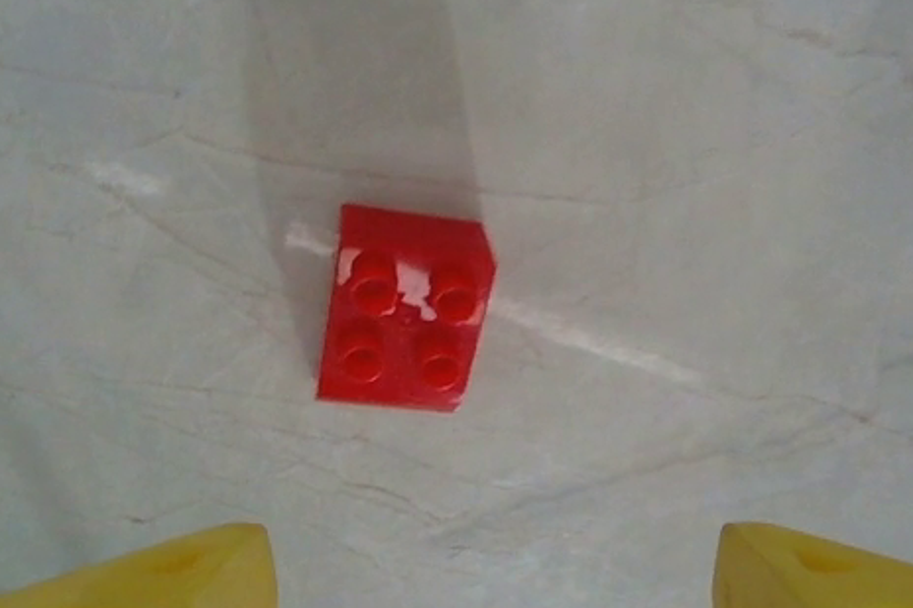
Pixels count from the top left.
How far forward must the end effector still travel before its fingertips draw even with the red lego located at 414,276? Give it in cm. Format: JSON
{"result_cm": 6.8}
How big is the sideways gap from the hand to the red lego located at 414,276, and which way? Give it in cm. Format: JSON Use signs: + is left.
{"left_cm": 1.5}
Where is the red lego located at 414,276 vertically relative to where my hand is pointing, in the wrist camera image? Give it in cm. Format: JSON Positive means down.
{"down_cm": -0.4}
